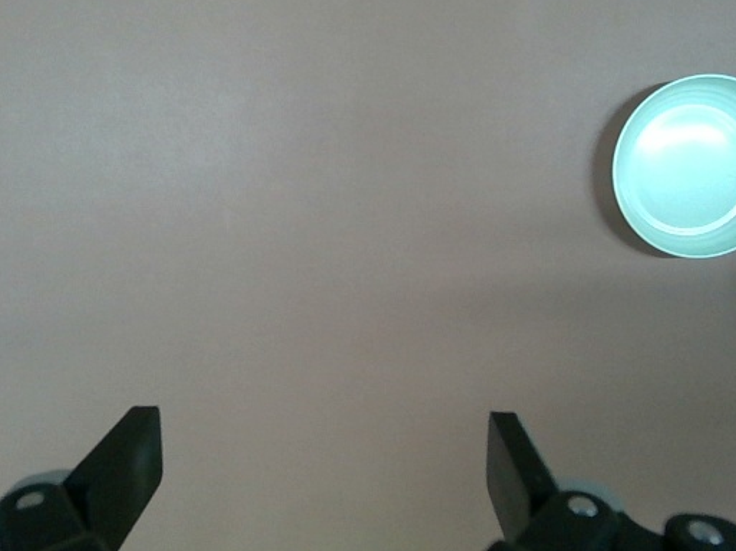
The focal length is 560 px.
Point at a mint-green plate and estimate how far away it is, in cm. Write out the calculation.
Pixel: (705, 154)
Opposite edges: (703, 75), (703, 257)
Size in pixels = 257 - 75 = 182 px
Real size: about 19.9 cm
Distance = focal length * real size / size in pixels = 560 * 19.9 / 182 = 61.2 cm
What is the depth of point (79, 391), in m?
0.652
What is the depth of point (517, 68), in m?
0.613
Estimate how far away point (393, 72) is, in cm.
61.3
